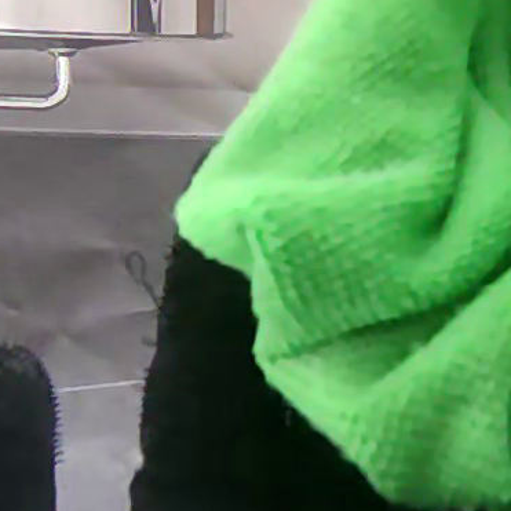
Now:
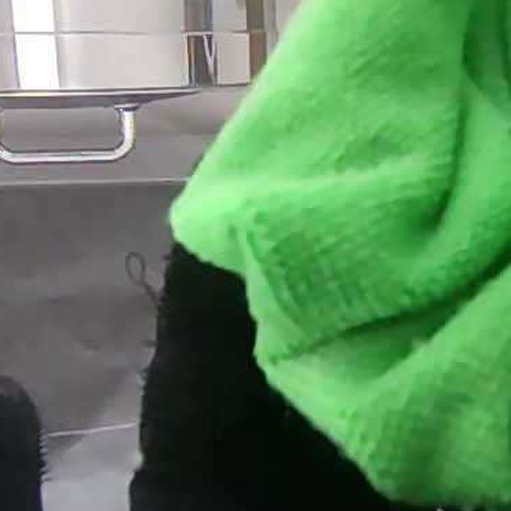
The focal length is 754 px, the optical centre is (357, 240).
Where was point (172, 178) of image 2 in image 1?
[109, 132]
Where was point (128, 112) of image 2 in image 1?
[64, 57]
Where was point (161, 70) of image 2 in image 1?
[101, 15]
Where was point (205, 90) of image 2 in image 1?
[148, 39]
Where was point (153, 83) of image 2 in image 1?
[92, 28]
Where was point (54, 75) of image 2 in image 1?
out of view
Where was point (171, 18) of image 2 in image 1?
out of view
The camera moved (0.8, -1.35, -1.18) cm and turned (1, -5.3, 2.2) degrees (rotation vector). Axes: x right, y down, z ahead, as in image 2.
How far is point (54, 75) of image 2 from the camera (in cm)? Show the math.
Same point in image 1: out of view, so can't triangulate
Depth ≈ 46.4 cm
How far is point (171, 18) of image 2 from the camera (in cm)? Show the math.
Same point in image 1: out of view, so can't triangulate
Depth ≈ 47.1 cm
